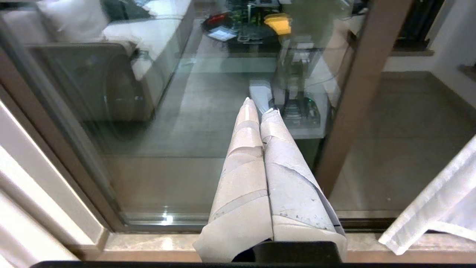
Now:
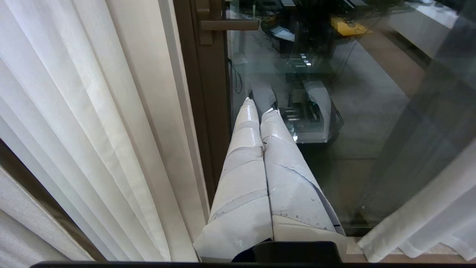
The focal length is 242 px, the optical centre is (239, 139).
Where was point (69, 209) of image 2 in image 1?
out of view
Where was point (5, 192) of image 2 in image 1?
out of view
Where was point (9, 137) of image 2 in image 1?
out of view
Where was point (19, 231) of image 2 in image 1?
out of view
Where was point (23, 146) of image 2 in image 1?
out of view
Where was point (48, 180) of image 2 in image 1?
out of view
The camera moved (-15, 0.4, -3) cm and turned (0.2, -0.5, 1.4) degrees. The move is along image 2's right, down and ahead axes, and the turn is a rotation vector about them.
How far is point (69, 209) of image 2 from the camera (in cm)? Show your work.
Match in image 1: out of view, so can't triangulate
Depth by eye ≈ 55.3 cm
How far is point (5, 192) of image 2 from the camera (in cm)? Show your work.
Match in image 1: out of view, so can't triangulate
Depth by eye ≈ 49.3 cm
